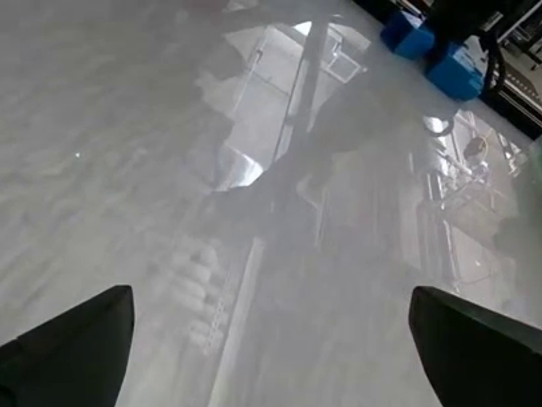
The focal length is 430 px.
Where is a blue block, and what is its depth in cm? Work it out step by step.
Location: (454, 75)
Edge pixels: (442, 60), (479, 95)
Span in the image = sqrt((479 - 442)**2 + (95 - 60)**2) = 51 px
Physical span ~ 5.6 cm
Depth = focal length * physical span / span in the image = 430 * 5.6 / 51 = 47.2 cm
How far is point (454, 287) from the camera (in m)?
0.274
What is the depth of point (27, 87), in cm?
19.4
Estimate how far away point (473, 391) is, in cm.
8.4
